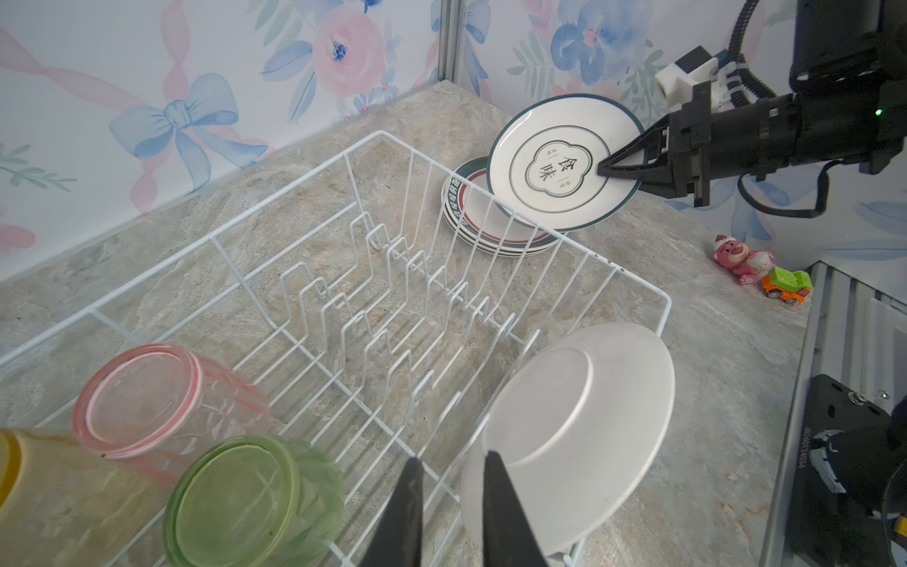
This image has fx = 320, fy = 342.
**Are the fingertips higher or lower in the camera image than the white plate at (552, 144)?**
In the camera image, the fingertips appear lower than the white plate at (552, 144).

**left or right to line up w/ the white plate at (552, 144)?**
That's right.

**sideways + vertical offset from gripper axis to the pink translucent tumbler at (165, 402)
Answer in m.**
Go 0.166 metres left and 0.053 metres down.

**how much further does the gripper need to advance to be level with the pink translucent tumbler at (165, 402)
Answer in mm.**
82 millimetres more.

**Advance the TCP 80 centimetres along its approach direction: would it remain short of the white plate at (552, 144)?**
no

